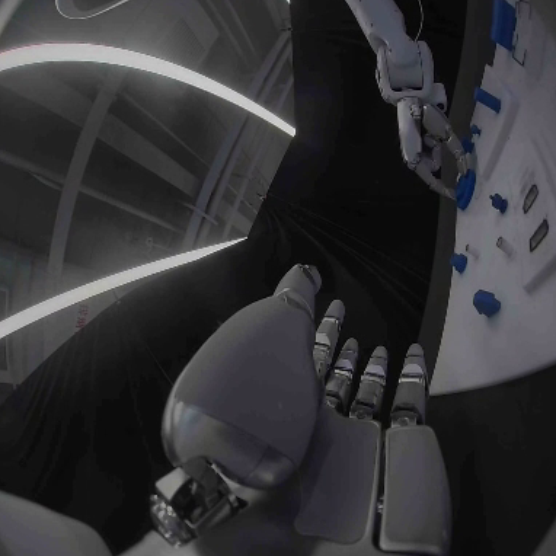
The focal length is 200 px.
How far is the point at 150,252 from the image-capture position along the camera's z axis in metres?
2.184

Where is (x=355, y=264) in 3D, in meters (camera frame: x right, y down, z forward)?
(0.425, -0.062, 1.044)

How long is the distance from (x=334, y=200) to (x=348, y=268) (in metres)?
0.470

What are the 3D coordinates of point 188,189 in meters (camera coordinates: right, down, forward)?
(-1.104, -0.876, 2.239)

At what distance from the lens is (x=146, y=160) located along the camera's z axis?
67.25 inches

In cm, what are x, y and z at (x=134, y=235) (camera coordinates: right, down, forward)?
(-169.9, -41.7, 199.4)

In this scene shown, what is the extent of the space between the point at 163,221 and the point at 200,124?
110.7cm

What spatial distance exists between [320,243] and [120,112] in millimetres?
2218

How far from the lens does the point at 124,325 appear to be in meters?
0.703

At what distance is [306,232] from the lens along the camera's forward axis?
1.269 m

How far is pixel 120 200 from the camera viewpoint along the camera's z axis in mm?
1667

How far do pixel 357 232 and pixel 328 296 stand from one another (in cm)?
42.7

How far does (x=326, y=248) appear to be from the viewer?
3.798 feet

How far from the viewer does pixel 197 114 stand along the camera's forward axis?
210.5 cm

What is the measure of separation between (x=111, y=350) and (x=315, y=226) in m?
1.230

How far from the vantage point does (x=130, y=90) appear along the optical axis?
1.384 metres

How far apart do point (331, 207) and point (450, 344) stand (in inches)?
48.32

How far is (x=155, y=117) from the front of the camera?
1.719 meters
